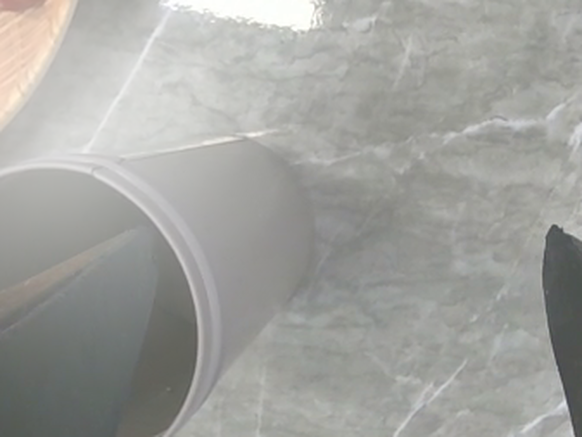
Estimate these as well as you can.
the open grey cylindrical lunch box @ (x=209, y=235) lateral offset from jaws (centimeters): left by 4.7
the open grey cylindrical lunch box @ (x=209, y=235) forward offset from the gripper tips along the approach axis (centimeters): 4.4
